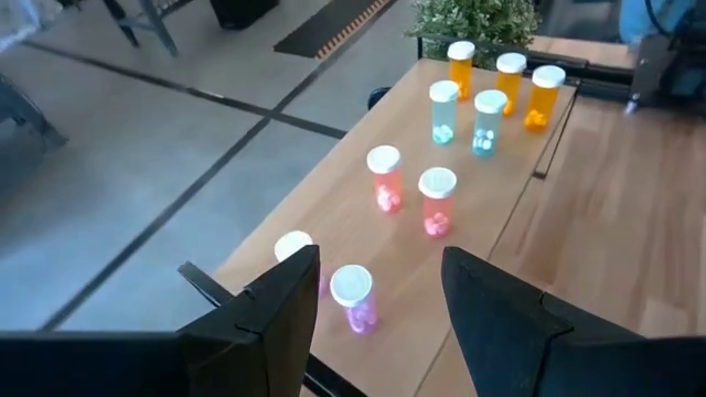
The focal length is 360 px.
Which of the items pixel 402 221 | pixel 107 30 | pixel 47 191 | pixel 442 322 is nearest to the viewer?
pixel 442 322

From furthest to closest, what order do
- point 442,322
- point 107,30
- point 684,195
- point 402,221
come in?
1. point 107,30
2. point 684,195
3. point 402,221
4. point 442,322

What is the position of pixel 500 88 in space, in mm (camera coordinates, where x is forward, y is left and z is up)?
(373, -152, 118)

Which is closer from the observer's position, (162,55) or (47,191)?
(47,191)

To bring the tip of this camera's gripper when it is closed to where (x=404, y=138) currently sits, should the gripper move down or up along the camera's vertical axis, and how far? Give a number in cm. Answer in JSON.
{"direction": "up", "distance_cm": 8.9}

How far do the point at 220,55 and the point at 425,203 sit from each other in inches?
121.78

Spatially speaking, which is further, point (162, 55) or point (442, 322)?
point (162, 55)

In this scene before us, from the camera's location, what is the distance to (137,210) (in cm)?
187.0

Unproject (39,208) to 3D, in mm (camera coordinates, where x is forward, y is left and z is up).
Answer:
(1993, 1783, -42)

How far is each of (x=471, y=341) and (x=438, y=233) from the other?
0.219 metres

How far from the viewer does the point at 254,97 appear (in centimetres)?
241.2

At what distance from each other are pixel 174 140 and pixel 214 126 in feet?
0.845

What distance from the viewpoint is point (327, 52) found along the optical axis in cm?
265.6

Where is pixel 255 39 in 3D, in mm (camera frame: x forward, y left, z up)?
(2990, 840, 1366)

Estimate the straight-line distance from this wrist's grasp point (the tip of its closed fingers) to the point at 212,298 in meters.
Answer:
0.204

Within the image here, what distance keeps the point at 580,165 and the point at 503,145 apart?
0.753 feet

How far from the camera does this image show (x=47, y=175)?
2.183 metres

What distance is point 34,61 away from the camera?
3.390 m

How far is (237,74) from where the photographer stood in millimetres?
2651

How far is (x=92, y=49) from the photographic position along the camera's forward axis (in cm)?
339.6

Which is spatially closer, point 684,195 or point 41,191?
point 684,195

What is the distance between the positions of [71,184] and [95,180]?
15.6cm

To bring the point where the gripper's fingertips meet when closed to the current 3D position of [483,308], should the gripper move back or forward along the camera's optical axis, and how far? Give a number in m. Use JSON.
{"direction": "back", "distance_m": 0.028}

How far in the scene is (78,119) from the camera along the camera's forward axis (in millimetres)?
2573

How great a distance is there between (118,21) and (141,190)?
7.311ft

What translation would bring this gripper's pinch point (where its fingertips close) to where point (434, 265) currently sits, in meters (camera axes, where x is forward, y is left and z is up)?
(0.180, -0.054, -0.033)

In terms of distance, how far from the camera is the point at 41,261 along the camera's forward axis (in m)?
1.731
